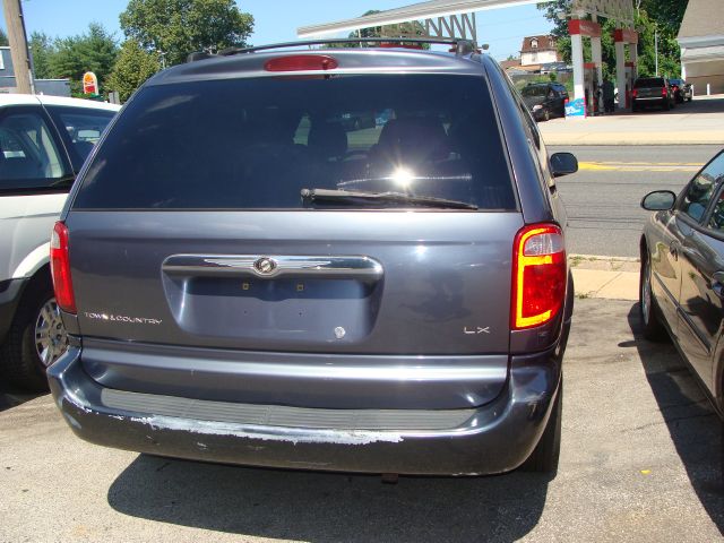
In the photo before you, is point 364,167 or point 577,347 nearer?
point 364,167

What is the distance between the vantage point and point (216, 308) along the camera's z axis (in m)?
2.87

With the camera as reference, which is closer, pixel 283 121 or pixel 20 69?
pixel 283 121

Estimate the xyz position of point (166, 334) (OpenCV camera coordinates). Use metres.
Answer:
(-0.76, 0.24, 2.94)

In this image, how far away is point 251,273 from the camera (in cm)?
277

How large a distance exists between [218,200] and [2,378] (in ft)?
9.24

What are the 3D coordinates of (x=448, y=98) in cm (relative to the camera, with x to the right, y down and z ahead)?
(34, -67, 295)

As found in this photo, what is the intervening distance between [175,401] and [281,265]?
0.72 m

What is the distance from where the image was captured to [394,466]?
2721 millimetres

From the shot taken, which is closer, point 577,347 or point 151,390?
point 151,390

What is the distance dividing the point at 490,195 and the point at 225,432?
1307 millimetres

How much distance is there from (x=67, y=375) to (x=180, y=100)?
1235 mm

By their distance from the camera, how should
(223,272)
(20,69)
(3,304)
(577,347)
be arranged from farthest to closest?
(20,69), (577,347), (3,304), (223,272)

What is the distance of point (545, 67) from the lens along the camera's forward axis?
261 feet

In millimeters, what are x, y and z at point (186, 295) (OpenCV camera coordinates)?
(-676, 93, 2908)

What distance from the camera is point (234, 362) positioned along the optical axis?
2881 millimetres

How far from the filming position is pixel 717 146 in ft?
63.2

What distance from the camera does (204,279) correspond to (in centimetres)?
288

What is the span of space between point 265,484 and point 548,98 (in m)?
34.5

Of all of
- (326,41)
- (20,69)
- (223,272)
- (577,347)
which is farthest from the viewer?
(20,69)

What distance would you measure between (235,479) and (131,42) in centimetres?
6925

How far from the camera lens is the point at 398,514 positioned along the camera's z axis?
3334 mm

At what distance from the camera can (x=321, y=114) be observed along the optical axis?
301 cm
